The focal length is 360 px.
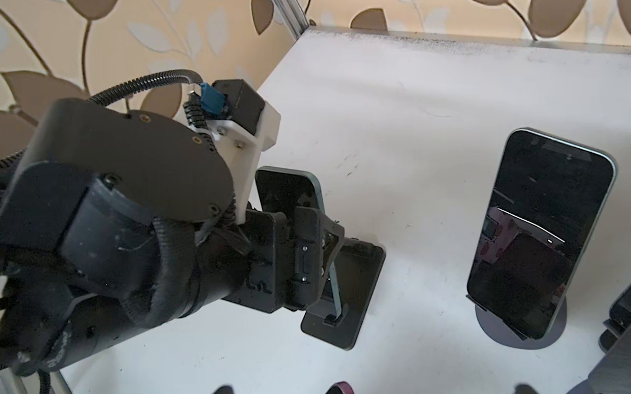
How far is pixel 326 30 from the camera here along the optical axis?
74.4cm

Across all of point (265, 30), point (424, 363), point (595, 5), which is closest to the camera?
point (424, 363)

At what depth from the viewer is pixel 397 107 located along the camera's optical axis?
537 mm

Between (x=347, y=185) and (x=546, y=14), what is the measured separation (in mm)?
361

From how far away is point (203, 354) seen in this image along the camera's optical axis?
0.474m

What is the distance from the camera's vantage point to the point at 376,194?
1.547ft

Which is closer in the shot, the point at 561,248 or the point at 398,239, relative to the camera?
the point at 561,248

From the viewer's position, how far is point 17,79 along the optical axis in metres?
0.563

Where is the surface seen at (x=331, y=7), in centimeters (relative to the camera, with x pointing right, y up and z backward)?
(3.9, 35.7, -72.9)

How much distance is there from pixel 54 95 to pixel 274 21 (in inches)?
16.14

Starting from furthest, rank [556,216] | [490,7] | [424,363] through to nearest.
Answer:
[490,7] > [424,363] > [556,216]

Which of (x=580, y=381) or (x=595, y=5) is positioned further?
(x=595, y=5)

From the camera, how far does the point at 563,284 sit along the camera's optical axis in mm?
228

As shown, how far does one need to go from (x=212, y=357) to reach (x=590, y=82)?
57.0 centimetres

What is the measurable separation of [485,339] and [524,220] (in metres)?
0.138

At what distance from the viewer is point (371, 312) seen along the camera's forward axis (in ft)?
1.283

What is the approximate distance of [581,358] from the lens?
0.898 feet

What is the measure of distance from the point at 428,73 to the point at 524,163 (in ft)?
1.161

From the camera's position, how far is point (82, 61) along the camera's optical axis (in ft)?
1.967

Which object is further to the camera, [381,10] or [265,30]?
[265,30]

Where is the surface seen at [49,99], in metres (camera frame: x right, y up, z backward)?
(-0.381, 0.132, -0.591)

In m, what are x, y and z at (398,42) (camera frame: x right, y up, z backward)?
(0.151, 0.254, -0.618)

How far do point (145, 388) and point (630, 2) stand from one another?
2.489ft
